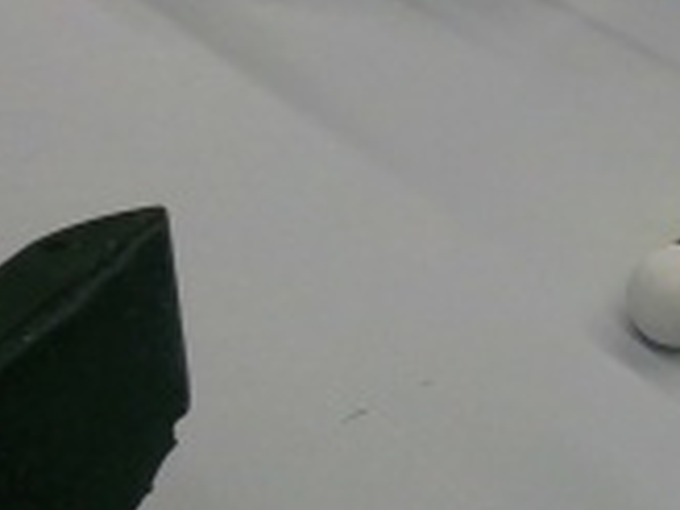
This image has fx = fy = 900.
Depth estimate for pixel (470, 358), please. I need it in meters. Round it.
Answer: Somewhere near 0.23 m.
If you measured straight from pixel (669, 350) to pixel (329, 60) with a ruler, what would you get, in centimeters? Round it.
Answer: Roughly 17 cm in a straight line.
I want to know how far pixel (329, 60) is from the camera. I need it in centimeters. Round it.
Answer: Estimated at 34 cm.
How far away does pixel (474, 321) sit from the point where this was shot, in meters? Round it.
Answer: Roughly 0.24 m from the viewpoint.
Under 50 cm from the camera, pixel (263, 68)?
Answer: Yes.
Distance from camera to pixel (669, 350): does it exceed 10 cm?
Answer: Yes.
